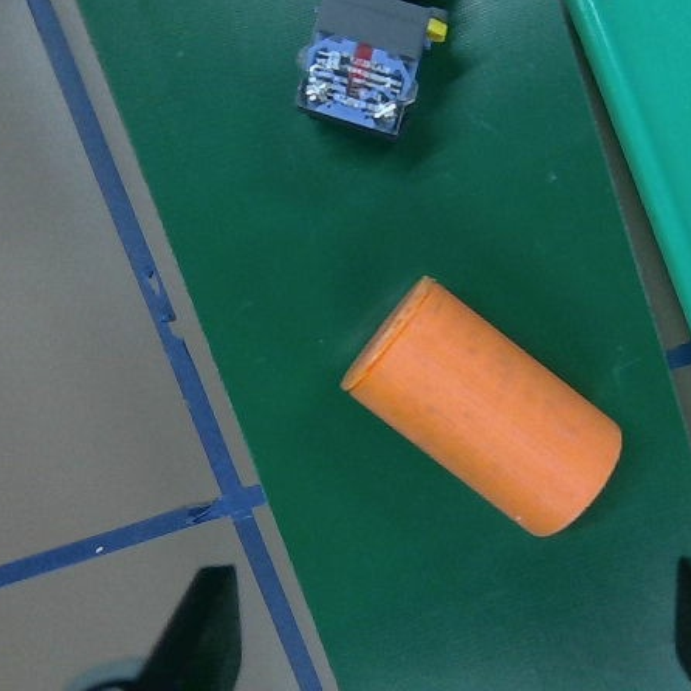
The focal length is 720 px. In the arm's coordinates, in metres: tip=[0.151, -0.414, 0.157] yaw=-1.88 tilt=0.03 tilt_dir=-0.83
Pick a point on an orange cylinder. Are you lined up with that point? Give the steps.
Orange cylinder: pixel (439, 372)
Spot straight below the gripper: (429, 462)
Offset right in the picture ≈ 0.002 m
Offset up in the picture ≈ 0.037 m
Picture right, in the arm's axes = (cos(yaw), sin(yaw)) = (cos(-1.88), sin(-1.88)) = (-0.304, -0.953)
Picture up, in the arm's axes = (-sin(yaw), cos(yaw)) = (0.953, -0.304)
Move = offset right × picture right + offset up × picture up = 0.002 × (-0.304, -0.953) + 0.037 × (0.953, -0.304) = (0.035, -0.013) m
New position = tip + move = (0.151, -0.414) + (0.035, -0.013) = (0.186, -0.427) m
Distance to move = √(0.035² + (-0.013)²) = 0.037 m
Lined up (within 0.02 m)? 0.037 ≥ 0.02, so no
